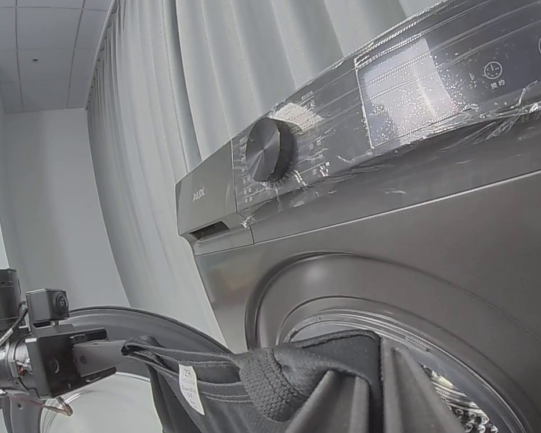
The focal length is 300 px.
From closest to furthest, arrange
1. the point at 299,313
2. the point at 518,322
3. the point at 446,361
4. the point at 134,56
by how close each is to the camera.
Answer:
the point at 518,322, the point at 446,361, the point at 299,313, the point at 134,56

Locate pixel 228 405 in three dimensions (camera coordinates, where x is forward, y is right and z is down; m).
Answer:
(0.151, -0.027, 0.098)

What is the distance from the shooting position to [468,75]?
0.132 m

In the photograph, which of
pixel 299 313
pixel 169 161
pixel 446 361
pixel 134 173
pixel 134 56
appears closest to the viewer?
pixel 446 361

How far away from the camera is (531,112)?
10.8 cm

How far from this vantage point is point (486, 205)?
0.147 m

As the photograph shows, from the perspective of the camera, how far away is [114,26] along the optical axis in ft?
8.102

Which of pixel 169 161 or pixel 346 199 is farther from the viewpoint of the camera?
pixel 169 161

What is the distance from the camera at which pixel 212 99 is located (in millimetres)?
1177

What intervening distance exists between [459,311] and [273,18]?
3.447 feet

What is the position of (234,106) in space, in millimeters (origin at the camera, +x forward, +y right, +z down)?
(1060, -140, -387)

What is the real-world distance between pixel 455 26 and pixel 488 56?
31mm

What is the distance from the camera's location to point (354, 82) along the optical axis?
0.202m

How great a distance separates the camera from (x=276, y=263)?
33.0 centimetres

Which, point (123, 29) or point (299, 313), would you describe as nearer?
point (299, 313)

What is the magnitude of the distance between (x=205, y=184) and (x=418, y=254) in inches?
12.02

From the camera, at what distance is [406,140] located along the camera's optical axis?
6.71 inches

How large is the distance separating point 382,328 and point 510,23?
0.251 metres

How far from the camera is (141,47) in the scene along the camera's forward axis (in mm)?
1776

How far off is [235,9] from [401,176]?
1031mm

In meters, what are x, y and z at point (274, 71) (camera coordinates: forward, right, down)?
(0.922, -0.006, -0.462)

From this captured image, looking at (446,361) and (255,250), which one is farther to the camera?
(255,250)

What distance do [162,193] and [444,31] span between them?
1.806 meters
